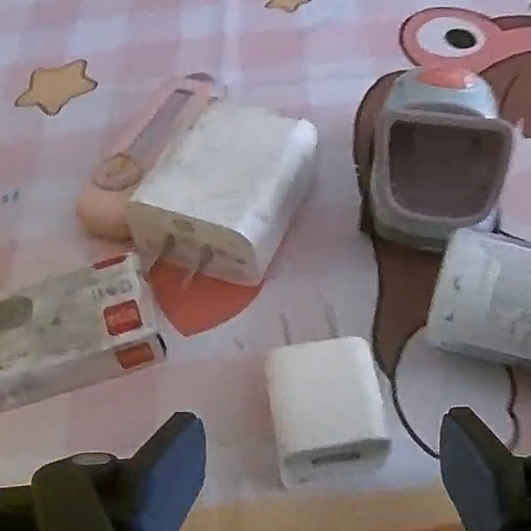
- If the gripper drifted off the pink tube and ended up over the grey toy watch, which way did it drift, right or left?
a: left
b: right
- b
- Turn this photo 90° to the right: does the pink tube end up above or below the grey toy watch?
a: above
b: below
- a
